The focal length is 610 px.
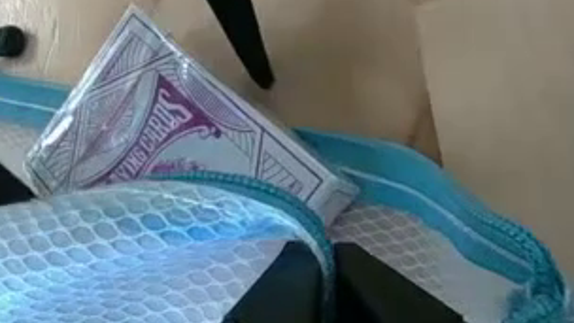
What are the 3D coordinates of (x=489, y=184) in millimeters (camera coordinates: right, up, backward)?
(50, -6, -151)

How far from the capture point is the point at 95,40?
225 millimetres

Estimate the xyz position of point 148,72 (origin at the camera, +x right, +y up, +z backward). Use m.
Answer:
(-0.042, 0.027, -0.185)

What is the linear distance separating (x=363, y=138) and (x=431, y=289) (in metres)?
0.043

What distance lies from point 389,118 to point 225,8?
0.173 feet

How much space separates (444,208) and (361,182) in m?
0.023

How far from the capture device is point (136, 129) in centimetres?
18.3

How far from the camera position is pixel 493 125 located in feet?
0.506

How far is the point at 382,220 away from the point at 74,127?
103 mm

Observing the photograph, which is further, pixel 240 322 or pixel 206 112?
pixel 206 112

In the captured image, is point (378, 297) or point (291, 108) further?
point (291, 108)

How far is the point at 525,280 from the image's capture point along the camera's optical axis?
5.41 inches

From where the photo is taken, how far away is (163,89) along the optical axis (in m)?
0.182

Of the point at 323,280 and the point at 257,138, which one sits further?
the point at 257,138

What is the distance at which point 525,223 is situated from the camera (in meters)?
0.145

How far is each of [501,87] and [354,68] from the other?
0.041 metres

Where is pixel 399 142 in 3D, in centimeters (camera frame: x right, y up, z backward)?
(3.0, 0.5, -16.3)

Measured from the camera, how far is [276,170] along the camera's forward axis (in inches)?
6.38

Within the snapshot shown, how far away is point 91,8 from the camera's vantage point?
0.755ft

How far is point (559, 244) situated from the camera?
0.141 meters

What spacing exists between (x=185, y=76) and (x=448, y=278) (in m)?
0.092
